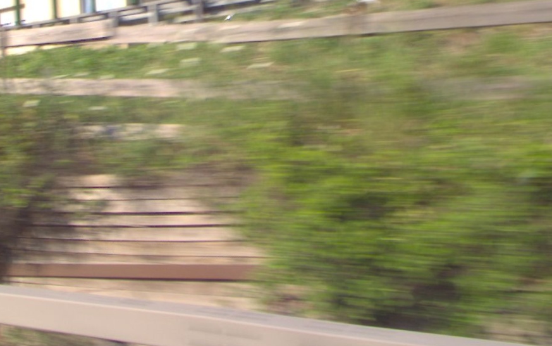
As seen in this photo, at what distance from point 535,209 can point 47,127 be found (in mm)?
3804

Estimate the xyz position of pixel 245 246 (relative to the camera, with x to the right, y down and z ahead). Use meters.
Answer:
(-0.23, 0.50, 4.44)

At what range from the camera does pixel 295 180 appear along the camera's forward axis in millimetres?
4110

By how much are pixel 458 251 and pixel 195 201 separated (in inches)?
70.8

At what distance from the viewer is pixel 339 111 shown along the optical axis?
435 cm

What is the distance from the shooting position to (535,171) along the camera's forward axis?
3.60 meters

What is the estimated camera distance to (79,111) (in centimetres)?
617

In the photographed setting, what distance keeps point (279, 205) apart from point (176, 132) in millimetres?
1393

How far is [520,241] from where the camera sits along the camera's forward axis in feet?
11.7

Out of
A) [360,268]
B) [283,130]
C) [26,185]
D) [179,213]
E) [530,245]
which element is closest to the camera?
[530,245]

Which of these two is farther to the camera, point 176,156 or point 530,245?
point 176,156

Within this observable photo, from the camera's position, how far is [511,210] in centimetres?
359

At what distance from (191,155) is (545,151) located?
2.44 m

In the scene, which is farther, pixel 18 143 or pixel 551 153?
pixel 18 143

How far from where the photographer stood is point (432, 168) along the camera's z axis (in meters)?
4.08

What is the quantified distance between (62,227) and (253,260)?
65.2 inches

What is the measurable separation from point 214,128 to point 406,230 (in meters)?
1.57

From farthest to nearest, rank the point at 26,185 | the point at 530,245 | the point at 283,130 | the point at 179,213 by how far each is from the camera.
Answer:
the point at 26,185, the point at 179,213, the point at 283,130, the point at 530,245

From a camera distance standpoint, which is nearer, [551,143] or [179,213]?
[551,143]

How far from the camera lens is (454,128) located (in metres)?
4.10

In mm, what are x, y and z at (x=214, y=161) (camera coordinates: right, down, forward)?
(-459, -81, 4555)

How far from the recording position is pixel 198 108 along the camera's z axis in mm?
4650

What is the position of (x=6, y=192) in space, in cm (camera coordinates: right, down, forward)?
(-225, 15, 493)
